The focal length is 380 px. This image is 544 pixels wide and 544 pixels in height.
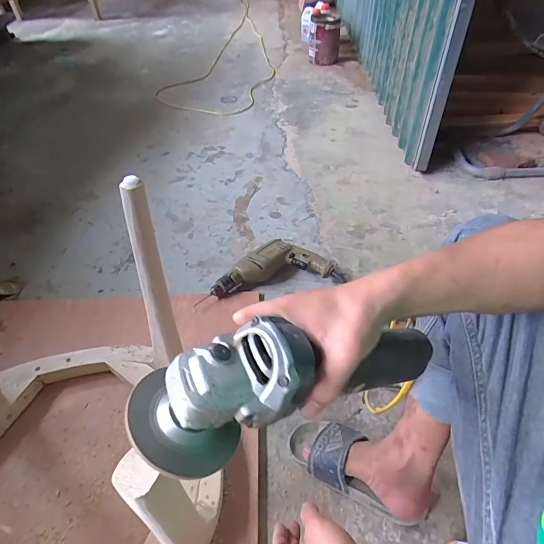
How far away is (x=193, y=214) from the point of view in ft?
4.18

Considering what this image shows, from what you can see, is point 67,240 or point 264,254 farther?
point 67,240

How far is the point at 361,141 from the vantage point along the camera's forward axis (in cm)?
151.7

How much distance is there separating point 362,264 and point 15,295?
0.93 metres

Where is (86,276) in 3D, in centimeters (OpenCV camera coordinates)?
(-52.8, 1.2, 109.7)

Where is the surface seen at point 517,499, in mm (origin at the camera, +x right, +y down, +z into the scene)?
(245, 226, 382)

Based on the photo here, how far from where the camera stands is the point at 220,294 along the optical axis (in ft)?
3.22

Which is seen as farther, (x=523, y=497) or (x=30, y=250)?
(x=30, y=250)

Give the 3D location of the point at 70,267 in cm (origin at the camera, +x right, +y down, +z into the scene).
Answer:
(-59.0, -1.3, 112.6)

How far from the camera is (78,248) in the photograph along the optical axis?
118.3 centimetres

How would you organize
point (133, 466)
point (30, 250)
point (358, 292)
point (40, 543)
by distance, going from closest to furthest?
1. point (133, 466)
2. point (358, 292)
3. point (40, 543)
4. point (30, 250)

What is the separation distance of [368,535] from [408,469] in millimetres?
157

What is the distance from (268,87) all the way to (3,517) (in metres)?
2.08

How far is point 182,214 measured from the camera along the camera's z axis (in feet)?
4.20

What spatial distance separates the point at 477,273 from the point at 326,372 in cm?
16.8

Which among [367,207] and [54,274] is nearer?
[54,274]

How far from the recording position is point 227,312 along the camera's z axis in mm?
963

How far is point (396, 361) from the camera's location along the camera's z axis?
0.39m

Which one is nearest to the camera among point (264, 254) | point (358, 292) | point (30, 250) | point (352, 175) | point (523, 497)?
point (358, 292)

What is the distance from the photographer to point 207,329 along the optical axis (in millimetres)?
930

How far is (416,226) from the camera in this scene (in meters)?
1.14

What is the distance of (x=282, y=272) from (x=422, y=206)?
542 mm

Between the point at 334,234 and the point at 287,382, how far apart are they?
938 mm
